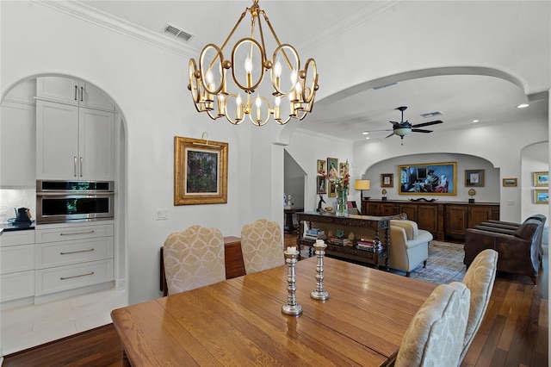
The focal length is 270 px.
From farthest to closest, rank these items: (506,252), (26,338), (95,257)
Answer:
(506,252) > (95,257) > (26,338)

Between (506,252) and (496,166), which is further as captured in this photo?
(496,166)

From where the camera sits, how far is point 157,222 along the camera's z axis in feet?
9.43

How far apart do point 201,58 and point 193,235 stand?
1.24m

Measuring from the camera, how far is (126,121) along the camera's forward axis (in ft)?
8.73

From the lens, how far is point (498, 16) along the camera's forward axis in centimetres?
184

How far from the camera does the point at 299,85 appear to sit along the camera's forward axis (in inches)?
64.3

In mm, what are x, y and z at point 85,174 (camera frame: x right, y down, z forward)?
(-2410, -115, 3381)

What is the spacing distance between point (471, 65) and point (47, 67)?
3383 mm

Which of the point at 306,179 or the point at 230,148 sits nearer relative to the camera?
the point at 230,148

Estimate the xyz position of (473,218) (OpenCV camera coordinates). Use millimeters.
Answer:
(5095, 899, 6867)

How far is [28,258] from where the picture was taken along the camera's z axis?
302 cm

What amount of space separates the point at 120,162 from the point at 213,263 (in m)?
2.32

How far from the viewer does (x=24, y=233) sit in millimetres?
2994

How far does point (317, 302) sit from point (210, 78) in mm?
1497

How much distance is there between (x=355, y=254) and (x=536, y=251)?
2.93 metres

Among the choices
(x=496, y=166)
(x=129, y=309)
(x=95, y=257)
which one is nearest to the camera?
(x=129, y=309)

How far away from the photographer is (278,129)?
335cm

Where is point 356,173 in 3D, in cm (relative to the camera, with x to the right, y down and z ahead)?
(268, -33, 878)

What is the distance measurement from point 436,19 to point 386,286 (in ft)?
6.79

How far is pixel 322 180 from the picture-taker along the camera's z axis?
7.57 metres

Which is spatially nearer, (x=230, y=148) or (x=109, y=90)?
(x=109, y=90)

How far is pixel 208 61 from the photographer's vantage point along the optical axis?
3275mm
